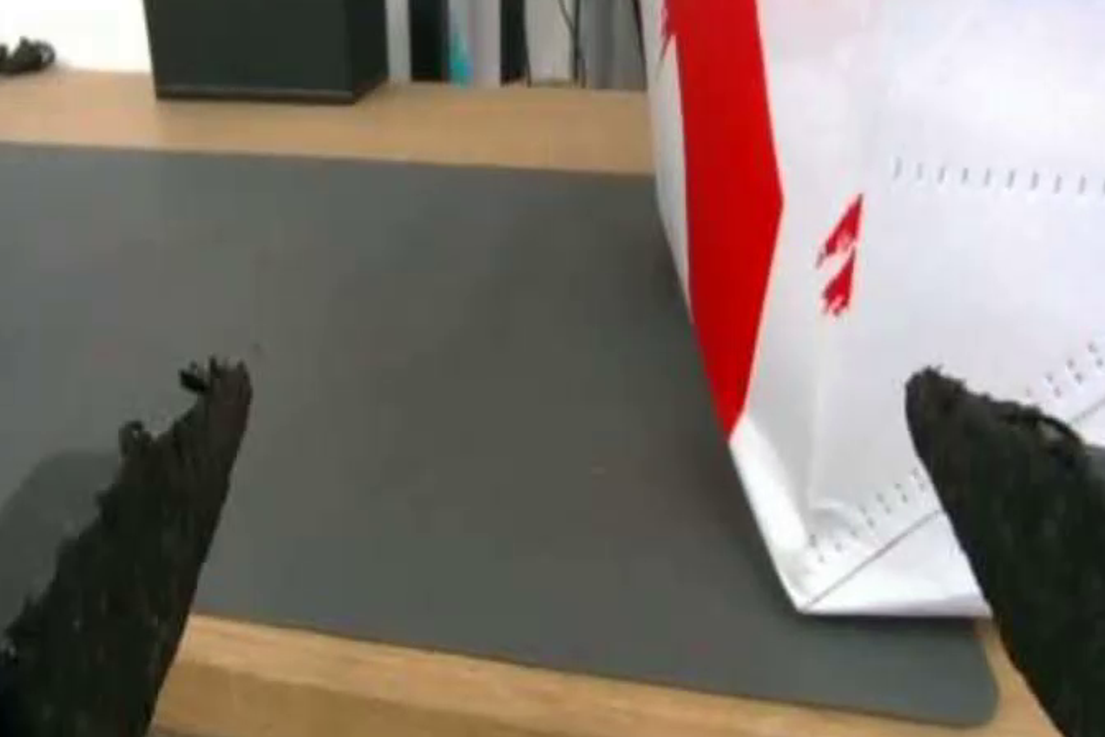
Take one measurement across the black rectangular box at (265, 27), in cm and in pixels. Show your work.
Physical span ≈ 22.2 cm
Edge pixels: (148, 27), (385, 27)
Span in pixels = 385 - 148 = 237 px
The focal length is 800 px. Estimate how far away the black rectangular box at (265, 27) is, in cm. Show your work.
Depth = focal length * physical span / span in pixels = 800 * 22.2 / 237 = 74.9 cm
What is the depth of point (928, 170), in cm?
19.5
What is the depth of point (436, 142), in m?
0.638
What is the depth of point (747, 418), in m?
0.240
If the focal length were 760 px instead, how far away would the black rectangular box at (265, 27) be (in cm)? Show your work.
Depth = focal length * physical span / span in pixels = 760 * 22.2 / 237 = 71.2 cm
